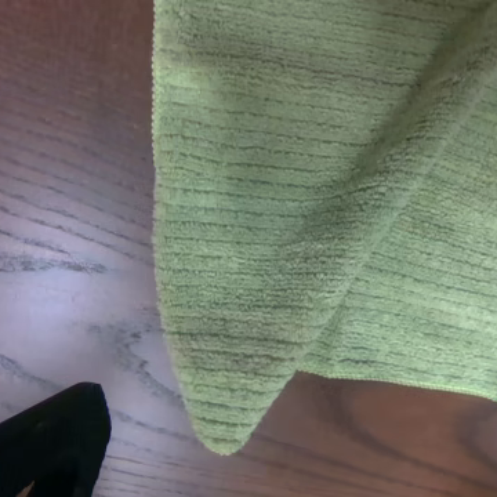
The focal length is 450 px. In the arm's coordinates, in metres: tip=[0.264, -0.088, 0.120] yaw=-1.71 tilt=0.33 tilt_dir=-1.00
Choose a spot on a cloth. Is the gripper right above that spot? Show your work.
Cloth: pixel (403, 140)
Going straight down, the gripper lands at: (245, 258)
Offset right in the image ≈ 0.076 m
Offset up in the image ≈ 0.055 m
Image right, in the arm's axes = (cos(yaw), sin(yaw)) = (cos(-1.71), sin(-1.71)) = (-0.139, -0.990)
Image up, in the arm's axes = (-sin(yaw), cos(yaw)) = (0.990, -0.139)
Move = offset right * image right + offset up * image up = 0.076 * (-0.139, -0.990) + 0.055 * (0.990, -0.139) = (0.044, -0.083) m
Target = tip + move = (0.264, -0.088) + (0.044, -0.083) = (0.308, -0.171) m
Length of the move = sqrt(0.044^2 + (-0.083)^2) = 0.094 m
Lined up (within 0.02 m)? 0.094 >= 0.02, so no
